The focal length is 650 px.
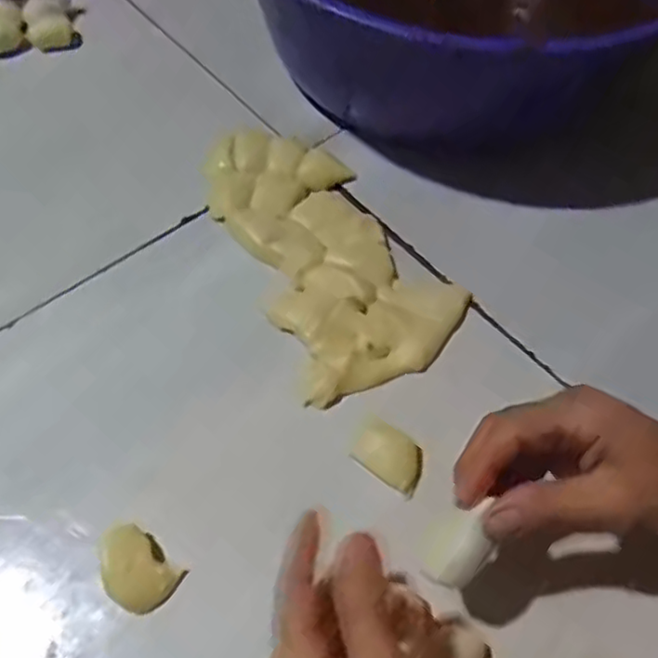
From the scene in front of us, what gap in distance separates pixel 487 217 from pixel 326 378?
22.3 centimetres

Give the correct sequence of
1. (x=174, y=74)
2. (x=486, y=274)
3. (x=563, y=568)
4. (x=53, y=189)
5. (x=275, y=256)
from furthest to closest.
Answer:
(x=53, y=189) → (x=174, y=74) → (x=486, y=274) → (x=275, y=256) → (x=563, y=568)

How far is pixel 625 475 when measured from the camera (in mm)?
295

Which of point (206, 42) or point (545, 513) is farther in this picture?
point (206, 42)

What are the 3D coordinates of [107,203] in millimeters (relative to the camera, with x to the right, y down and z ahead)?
(-259, -146, 755)

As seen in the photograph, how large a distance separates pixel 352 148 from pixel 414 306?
7.05 inches

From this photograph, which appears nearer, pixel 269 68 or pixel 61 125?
pixel 269 68

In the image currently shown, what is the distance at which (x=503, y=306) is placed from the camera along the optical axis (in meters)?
0.609

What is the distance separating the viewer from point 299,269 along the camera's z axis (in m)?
0.478

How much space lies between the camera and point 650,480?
29.4 cm

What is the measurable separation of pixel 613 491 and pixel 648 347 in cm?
30.9

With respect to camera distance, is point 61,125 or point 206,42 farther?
point 61,125

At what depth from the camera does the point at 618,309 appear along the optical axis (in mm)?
552

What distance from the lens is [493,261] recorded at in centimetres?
58.3

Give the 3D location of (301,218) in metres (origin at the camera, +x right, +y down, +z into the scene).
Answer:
(-0.022, -0.088, 0.516)

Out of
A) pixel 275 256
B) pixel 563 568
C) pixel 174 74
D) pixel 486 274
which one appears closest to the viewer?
pixel 563 568

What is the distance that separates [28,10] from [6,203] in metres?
0.235

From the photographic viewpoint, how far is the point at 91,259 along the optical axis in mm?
768

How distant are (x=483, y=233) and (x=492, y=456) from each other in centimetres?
30.3

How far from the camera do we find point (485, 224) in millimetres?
560

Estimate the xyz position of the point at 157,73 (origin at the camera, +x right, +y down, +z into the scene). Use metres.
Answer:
(-0.181, -0.270, 0.683)

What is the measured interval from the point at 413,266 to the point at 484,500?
0.757ft

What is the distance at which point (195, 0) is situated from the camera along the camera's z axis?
63.0 centimetres
